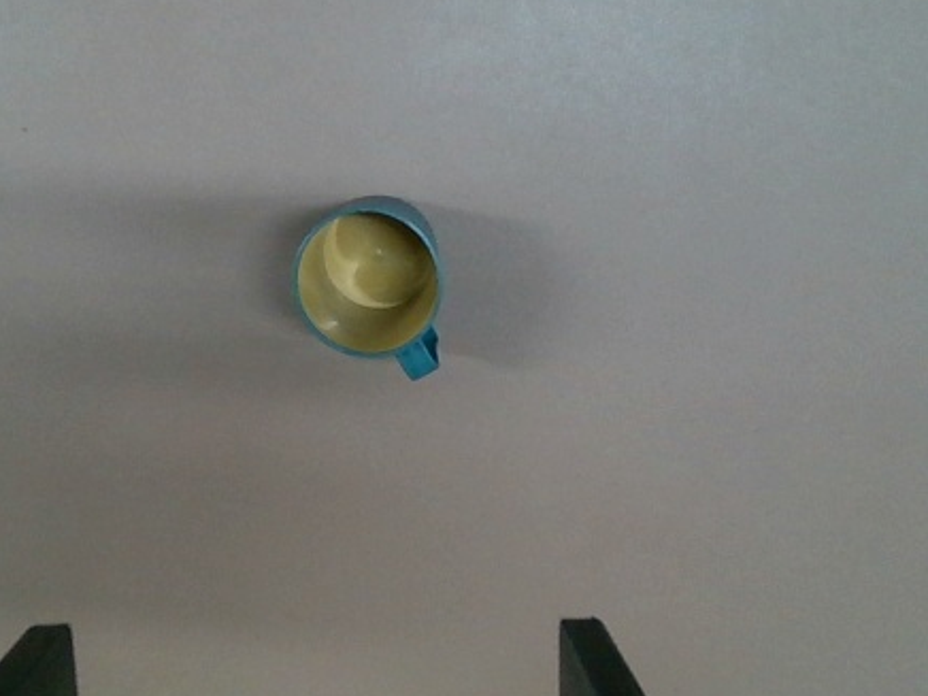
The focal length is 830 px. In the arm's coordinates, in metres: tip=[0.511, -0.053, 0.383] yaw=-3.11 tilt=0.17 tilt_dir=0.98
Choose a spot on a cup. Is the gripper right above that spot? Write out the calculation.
Cup: pixel (367, 264)
Going straight down, the gripper lands at: (412, 273)
Gap right in the picture ≈ -0.030 m
Gap up in the picture ≈ 0.005 m
Picture right, in the arm's axes = (cos(yaw), sin(yaw)) = (cos(-3.11), sin(-3.11)) = (-1.000, -0.032)
Picture up, in the arm's axes = (-sin(yaw), cos(yaw)) = (0.032, -1.000)
Move = gap right × picture right + gap up × picture up = -0.030 × (-1.000, -0.032) + 0.005 × (0.032, -1.000) = (0.030, -0.004) m
Target = tip + move = (0.511, -0.053) + (0.030, -0.004) = (0.541, -0.057) m
Length of the move = √(0.030² + (-0.004)²) = 0.030 m
Lined up (within 0.02 m)? 0.030 ≥ 0.02, so no
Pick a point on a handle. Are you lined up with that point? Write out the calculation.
Handle: pixel (420, 360)
Going straight down, the gripper lands at: (412, 273)
Gap right in the picture ≈ 0.007 m
Gap up in the picture ≈ -0.045 m
Picture right, in the arm's axes = (cos(yaw), sin(yaw)) = (cos(-3.11), sin(-3.11)) = (-1.000, -0.032)
Picture up, in the arm's axes = (-sin(yaw), cos(yaw)) = (0.032, -1.000)
Move = gap right × picture right + gap up × picture up = 0.007 × (-1.000, -0.032) + (-0.045) × (0.032, -1.000) = (-0.008, 0.045) m
Target = tip + move = (0.511, -0.053) + (-0.008, 0.045) = (0.503, -0.008) m
Length of the move = √((-0.008)² + 0.045²) = 0.046 m
Lined up (within 0.02 m)? 0.046 ≥ 0.02, so no
